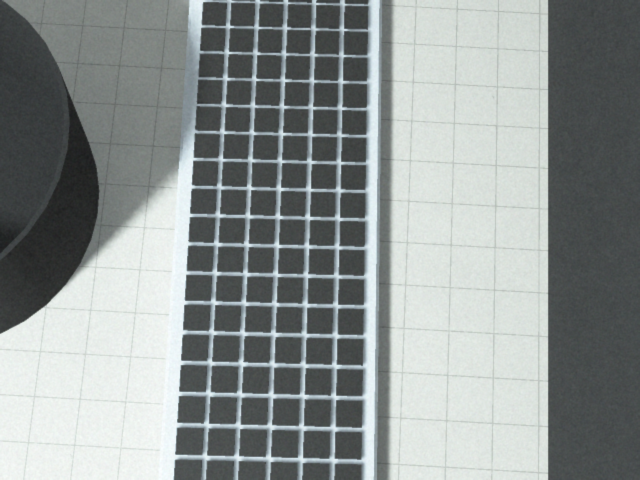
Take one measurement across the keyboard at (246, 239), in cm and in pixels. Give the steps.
Physical size: about 12.9 cm
Edges: (174, 238), (379, 241)
Size in pixels = sqrt((379 - 174)^2 + (241 - 238)^2) = 205 px
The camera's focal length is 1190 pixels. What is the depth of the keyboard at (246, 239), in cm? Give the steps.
Distance = focal length * physical size / size in pixels = 1190 * 12.9 / 205 = 74.9 cm
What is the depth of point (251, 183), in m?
0.76
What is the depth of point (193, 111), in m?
0.78
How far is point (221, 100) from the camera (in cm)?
77.5
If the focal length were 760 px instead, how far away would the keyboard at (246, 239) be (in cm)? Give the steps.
Distance = focal length * physical size / size in pixels = 760 * 12.9 / 205 = 47.8 cm
